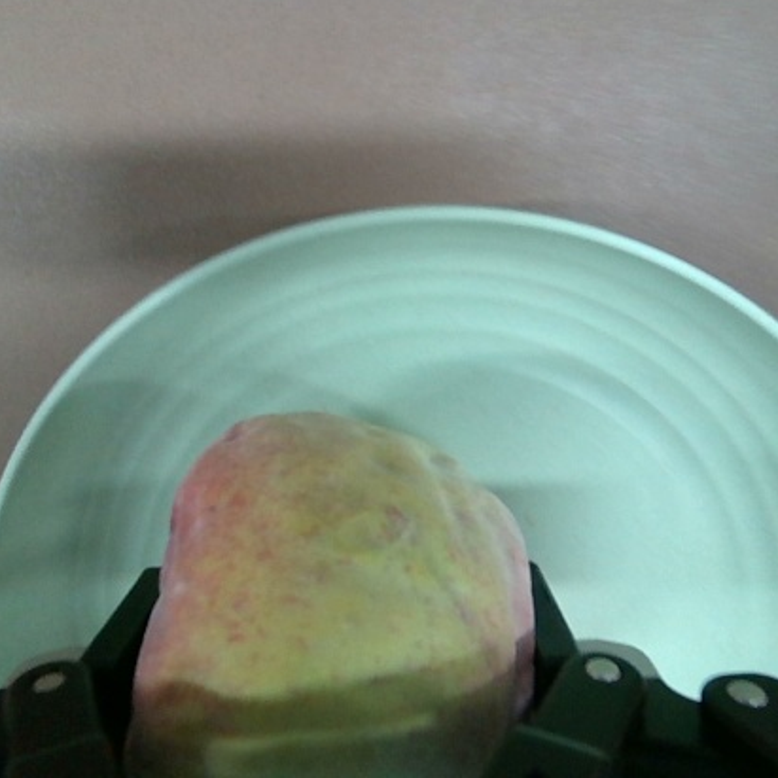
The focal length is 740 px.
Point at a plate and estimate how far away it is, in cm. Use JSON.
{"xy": [708, 495], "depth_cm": 18.0}
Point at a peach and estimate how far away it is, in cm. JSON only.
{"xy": [341, 627], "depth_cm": 10.1}
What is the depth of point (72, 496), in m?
0.183
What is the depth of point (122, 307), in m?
0.185
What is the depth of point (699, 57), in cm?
16.4
